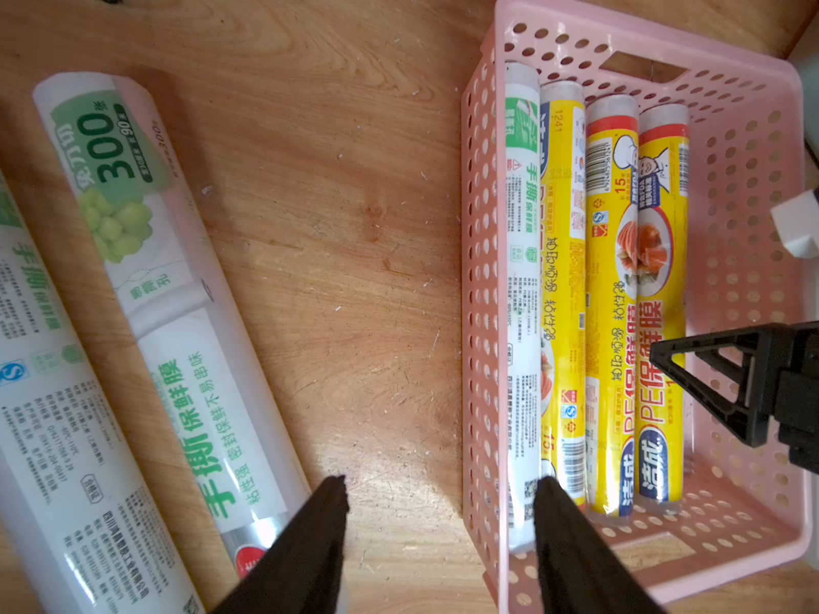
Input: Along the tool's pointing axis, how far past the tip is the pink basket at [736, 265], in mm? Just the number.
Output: 214
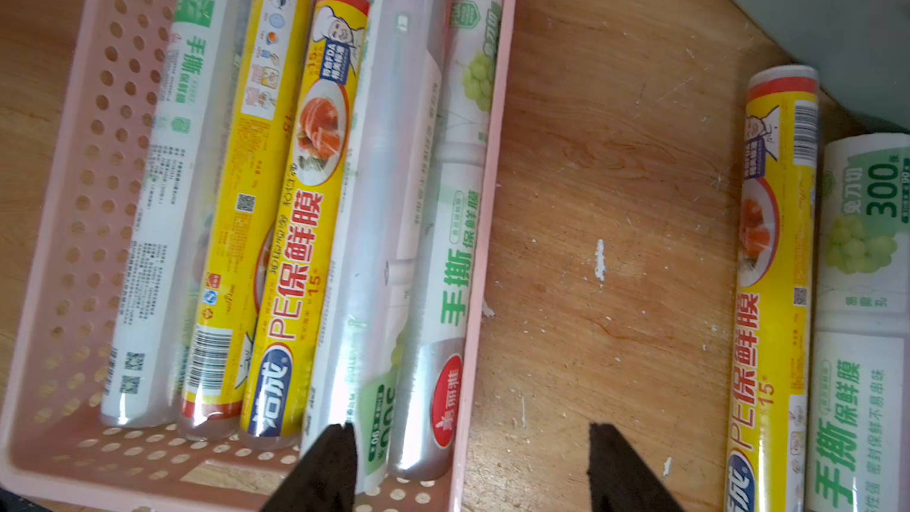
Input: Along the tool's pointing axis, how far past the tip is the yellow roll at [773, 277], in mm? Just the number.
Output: 150
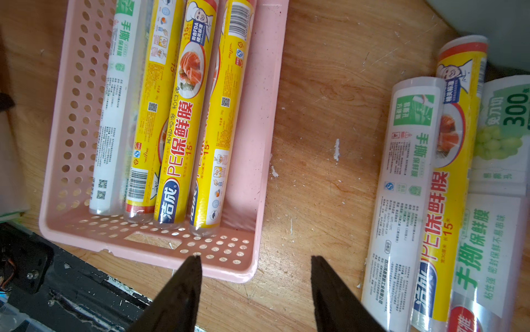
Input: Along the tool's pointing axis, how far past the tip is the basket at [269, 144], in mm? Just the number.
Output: 111
